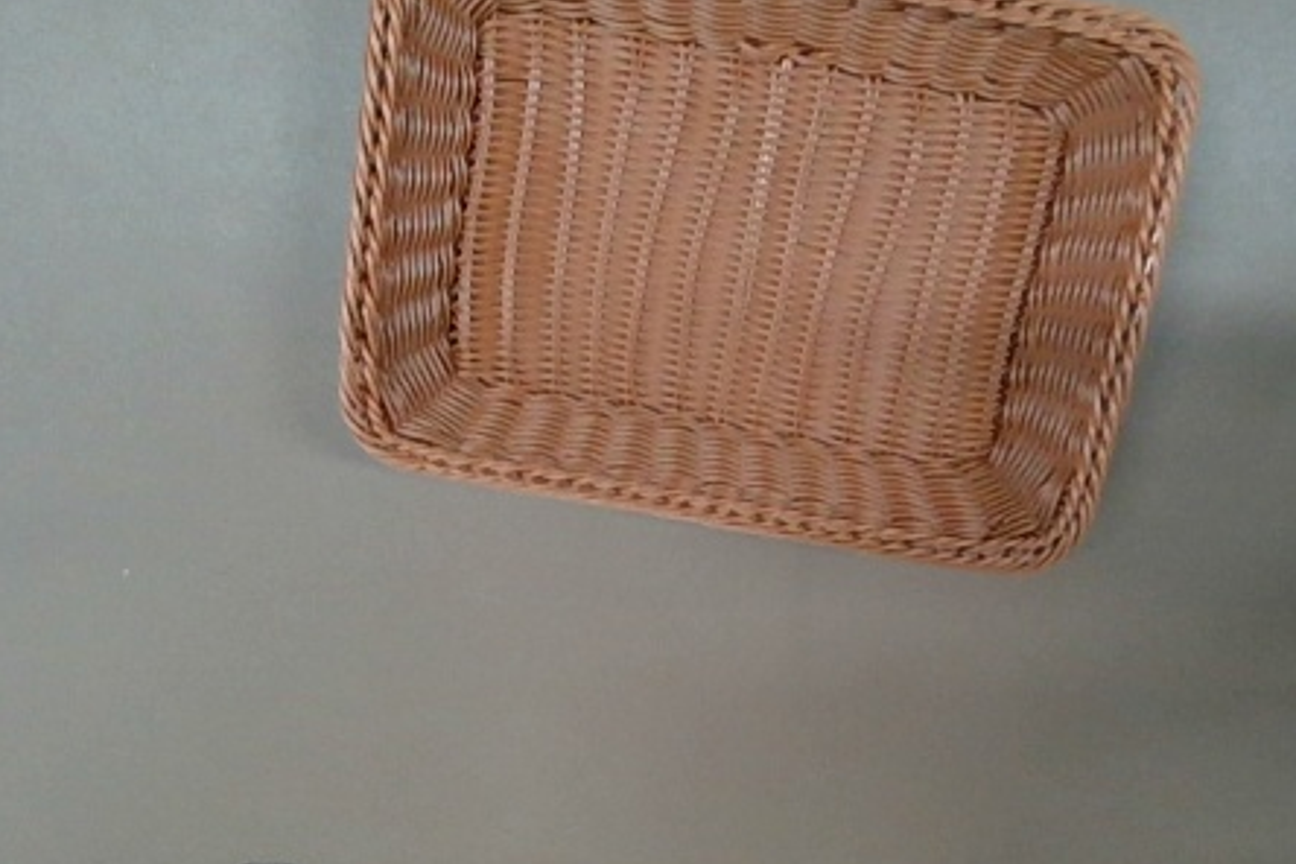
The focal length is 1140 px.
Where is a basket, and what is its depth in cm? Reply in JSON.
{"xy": [763, 234], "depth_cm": 54.3}
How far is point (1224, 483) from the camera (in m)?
0.58
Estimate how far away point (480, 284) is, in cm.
54.6
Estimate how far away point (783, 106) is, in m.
0.53
